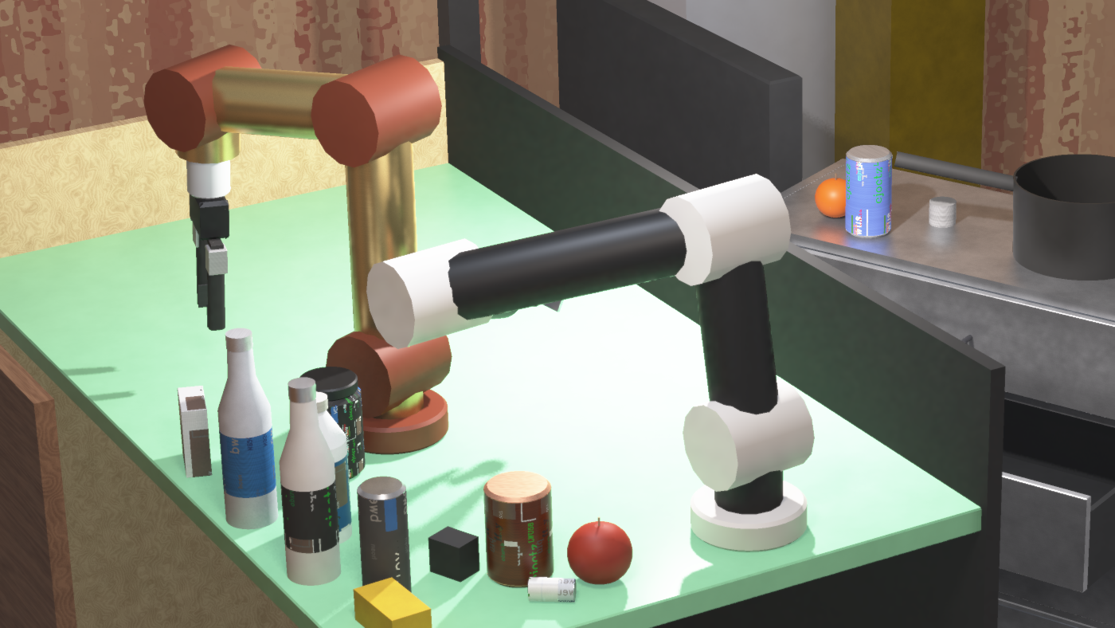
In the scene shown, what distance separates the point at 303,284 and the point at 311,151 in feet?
1.19

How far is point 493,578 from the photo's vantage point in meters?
3.41

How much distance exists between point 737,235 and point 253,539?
0.66 metres

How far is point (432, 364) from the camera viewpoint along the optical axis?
146.97 inches

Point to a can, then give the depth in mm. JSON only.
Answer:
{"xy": [384, 531], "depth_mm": 3338}

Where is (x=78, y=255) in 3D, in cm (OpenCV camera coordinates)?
(-66.9, -8.2, 434.8)

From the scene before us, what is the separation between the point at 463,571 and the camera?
3.42 metres

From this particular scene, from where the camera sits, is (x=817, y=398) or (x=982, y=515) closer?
(x=982, y=515)

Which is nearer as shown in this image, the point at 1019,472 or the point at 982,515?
the point at 982,515

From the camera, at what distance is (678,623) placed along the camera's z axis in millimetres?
4298

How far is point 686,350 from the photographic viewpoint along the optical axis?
398.7 centimetres

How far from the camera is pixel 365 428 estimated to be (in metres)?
3.72

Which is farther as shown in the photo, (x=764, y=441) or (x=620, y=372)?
(x=620, y=372)

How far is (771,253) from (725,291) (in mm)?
66

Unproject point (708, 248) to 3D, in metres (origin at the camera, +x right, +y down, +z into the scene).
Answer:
(0.163, -0.071, 3.359)

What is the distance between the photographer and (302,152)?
4523 mm

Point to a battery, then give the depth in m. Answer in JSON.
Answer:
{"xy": [551, 590], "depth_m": 3.361}

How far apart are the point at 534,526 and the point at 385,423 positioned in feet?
1.32

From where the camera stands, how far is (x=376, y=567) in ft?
11.01
